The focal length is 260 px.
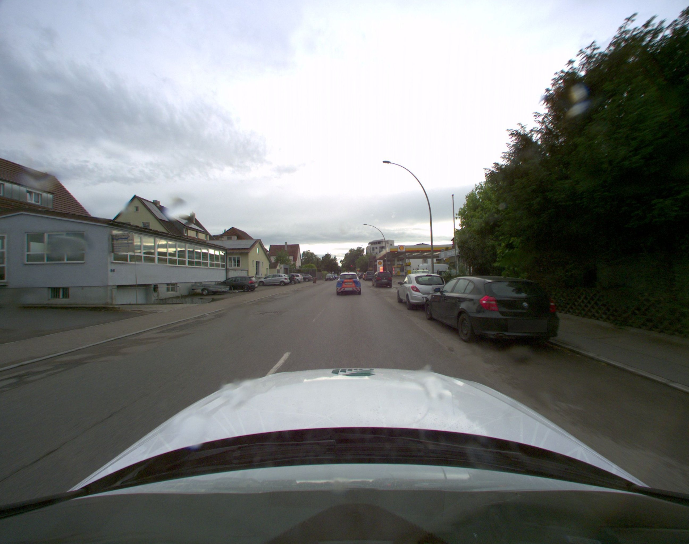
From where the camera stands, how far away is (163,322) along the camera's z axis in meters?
9.13

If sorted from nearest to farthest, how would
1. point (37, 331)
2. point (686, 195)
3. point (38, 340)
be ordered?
point (686, 195), point (38, 340), point (37, 331)

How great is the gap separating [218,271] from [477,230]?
79.8 feet

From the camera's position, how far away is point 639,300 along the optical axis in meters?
5.57

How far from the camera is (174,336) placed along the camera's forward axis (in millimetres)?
6847

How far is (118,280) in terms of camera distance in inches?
592

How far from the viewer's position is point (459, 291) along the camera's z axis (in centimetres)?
614

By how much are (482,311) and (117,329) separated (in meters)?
10.3

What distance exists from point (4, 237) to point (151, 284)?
9.48 m

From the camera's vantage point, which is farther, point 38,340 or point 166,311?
point 166,311

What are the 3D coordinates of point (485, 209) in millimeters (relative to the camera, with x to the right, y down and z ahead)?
(6972, -3098, 13187)

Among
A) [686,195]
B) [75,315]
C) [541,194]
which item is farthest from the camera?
[75,315]

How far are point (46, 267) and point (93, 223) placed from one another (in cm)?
358

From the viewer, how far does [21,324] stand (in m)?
8.06

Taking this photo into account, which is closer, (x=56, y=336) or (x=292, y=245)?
(x=56, y=336)

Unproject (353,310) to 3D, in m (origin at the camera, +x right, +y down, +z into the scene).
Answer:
(0.19, 1.56, 10.13)

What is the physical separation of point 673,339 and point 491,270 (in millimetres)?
7917

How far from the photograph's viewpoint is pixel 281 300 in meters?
15.6

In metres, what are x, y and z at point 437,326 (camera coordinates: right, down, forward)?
(2.41, 1.52, 7.07)

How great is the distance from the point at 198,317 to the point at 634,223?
13.3 meters

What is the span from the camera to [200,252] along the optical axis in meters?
23.6

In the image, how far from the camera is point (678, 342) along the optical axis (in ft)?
15.5

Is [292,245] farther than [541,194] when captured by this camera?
Yes
